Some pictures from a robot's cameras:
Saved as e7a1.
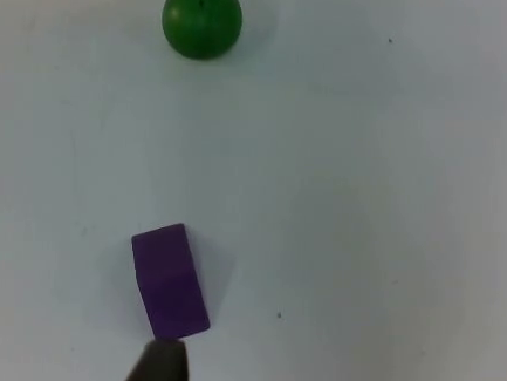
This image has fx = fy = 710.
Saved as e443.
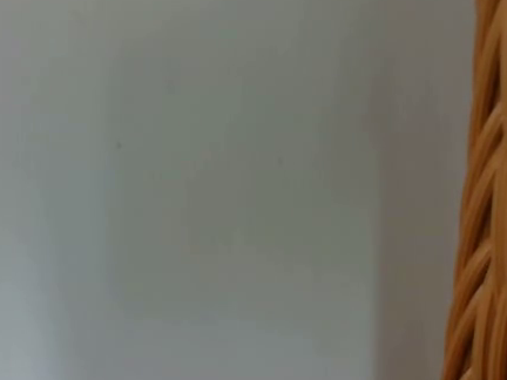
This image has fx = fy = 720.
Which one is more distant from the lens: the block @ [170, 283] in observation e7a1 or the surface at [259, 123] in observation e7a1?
Between the block @ [170, 283] in observation e7a1 and the surface at [259, 123] in observation e7a1, the object deeper in the scene is the surface at [259, 123] in observation e7a1.
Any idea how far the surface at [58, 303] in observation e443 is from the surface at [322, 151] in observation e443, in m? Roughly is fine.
The straight-line distance between the surface at [58, 303] in observation e443 and the surface at [322, 151] in observation e443 is 0.08 m.
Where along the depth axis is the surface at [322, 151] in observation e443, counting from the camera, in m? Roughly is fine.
The camera is separated from the surface at [322, 151] in observation e443 by 0.21 m.
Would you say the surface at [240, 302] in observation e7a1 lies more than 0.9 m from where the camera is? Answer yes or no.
no
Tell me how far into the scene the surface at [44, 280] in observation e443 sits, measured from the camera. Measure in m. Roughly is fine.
Relative to the camera, the surface at [44, 280] in observation e443 sits at a depth of 0.18 m.
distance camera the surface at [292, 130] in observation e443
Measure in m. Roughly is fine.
The depth of the surface at [292, 130] in observation e443 is 0.21 m.
